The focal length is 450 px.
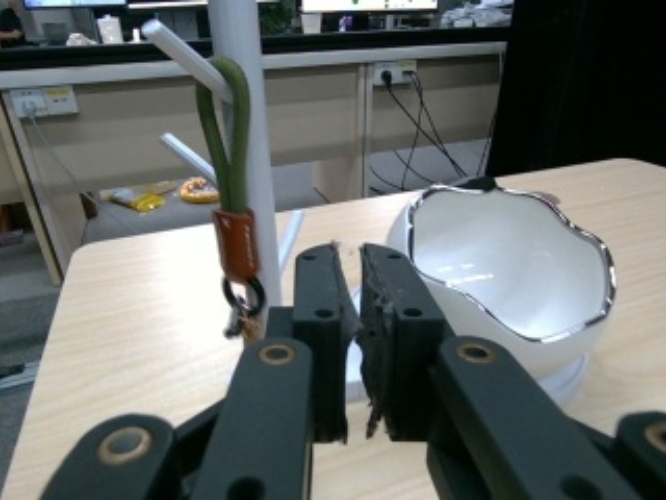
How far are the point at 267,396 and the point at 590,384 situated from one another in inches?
12.01

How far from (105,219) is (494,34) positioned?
1.78m

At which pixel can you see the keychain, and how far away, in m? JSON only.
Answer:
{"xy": [234, 251], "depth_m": 0.205}

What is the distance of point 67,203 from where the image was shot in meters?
1.70

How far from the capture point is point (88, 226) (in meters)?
2.02

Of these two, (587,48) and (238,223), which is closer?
(238,223)

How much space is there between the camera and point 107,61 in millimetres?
1244

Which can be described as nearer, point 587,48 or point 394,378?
point 394,378

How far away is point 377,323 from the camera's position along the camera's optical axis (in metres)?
0.09

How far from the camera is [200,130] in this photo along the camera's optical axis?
154.4 cm

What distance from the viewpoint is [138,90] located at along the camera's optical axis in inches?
55.25

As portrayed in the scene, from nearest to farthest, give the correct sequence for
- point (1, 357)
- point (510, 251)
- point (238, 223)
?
point (238, 223), point (510, 251), point (1, 357)

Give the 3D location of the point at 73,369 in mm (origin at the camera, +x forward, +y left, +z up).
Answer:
(308, 183, -84)

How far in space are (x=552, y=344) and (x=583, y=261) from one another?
0.08 m

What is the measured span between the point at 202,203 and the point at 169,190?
0.29m

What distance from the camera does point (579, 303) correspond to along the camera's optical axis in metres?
0.29

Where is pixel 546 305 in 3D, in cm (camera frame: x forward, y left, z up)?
(32.0, -14.8, -3.8)

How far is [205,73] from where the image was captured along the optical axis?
17.3 centimetres
